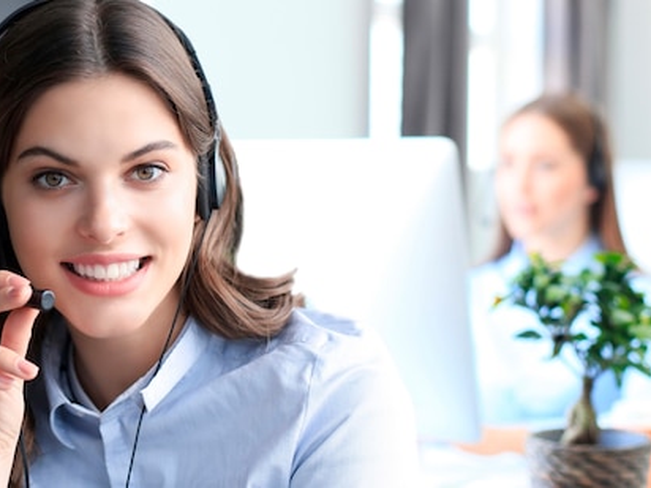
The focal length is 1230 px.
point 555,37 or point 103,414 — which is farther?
point 555,37

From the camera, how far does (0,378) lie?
3.58 feet

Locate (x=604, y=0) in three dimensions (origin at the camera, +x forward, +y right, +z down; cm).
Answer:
(558, 126, -110)

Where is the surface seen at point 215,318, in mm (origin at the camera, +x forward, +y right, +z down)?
(1238, -110, 75)

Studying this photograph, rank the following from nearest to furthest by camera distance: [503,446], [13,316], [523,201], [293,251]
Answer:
1. [13,316]
2. [293,251]
3. [503,446]
4. [523,201]

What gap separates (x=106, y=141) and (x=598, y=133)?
1797mm

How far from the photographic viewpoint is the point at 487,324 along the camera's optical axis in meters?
2.42

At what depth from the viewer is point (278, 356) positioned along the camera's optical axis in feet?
3.93

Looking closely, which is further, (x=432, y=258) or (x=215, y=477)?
(x=432, y=258)

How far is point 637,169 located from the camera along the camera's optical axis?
10.8ft

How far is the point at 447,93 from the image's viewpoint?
13.5 feet

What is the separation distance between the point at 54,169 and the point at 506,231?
1.75m

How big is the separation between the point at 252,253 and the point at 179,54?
0.30m

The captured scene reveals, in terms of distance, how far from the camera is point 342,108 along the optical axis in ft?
8.40

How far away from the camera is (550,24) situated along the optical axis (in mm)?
5248

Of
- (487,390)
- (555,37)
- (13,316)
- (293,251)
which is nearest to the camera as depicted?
(13,316)

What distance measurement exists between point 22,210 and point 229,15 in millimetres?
891

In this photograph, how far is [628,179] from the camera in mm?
3184

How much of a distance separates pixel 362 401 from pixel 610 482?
0.35 metres

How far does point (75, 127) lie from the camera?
1104 millimetres

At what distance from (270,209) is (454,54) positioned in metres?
2.87

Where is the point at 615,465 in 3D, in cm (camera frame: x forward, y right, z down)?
(136, 32, 24)

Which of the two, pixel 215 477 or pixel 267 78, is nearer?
pixel 215 477
